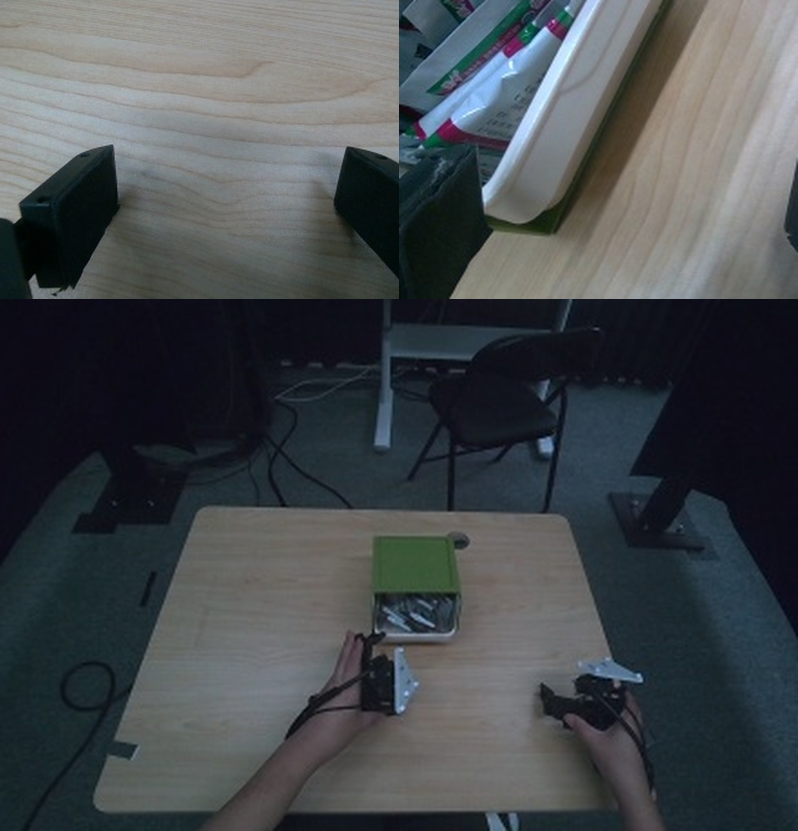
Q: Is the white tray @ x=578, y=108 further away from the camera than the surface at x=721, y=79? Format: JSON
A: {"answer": false}
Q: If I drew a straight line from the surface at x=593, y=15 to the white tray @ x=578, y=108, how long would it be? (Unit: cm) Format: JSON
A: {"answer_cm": 2.9}
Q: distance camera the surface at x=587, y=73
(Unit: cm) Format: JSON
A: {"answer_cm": 12.1}
